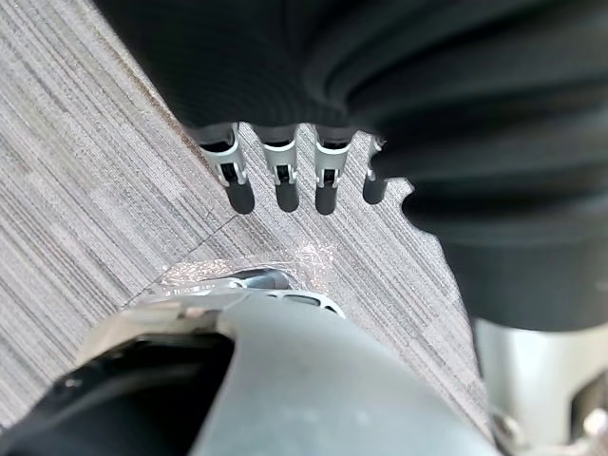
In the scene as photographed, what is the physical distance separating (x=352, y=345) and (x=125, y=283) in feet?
1.805

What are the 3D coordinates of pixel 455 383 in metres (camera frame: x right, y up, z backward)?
(0.292, -0.298, -0.588)

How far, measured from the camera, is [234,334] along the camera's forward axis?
0.105m

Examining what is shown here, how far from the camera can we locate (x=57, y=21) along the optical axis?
477mm

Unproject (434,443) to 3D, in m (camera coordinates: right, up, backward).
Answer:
(0.032, -0.053, -0.075)

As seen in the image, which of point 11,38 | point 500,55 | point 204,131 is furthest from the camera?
point 11,38

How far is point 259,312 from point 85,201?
0.541m

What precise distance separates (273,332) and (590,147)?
9.6 cm

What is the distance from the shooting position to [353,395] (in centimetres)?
8.0

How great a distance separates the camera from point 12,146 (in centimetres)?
48.2

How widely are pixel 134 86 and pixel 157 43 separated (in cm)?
55.2

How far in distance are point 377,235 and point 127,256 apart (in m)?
0.461

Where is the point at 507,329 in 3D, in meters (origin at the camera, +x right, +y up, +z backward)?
(0.044, -0.021, -0.065)

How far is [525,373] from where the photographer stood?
2.62 inches

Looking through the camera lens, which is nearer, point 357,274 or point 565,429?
point 565,429

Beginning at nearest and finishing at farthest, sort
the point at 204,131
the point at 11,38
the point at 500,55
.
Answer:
the point at 500,55 → the point at 204,131 → the point at 11,38

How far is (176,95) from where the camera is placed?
0.261 ft

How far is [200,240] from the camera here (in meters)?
0.531

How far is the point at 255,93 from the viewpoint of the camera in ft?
0.245

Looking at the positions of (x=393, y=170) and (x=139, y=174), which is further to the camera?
(x=139, y=174)

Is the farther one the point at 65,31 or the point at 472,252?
the point at 65,31

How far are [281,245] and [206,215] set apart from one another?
148 millimetres

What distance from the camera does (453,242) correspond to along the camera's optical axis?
0.209 ft
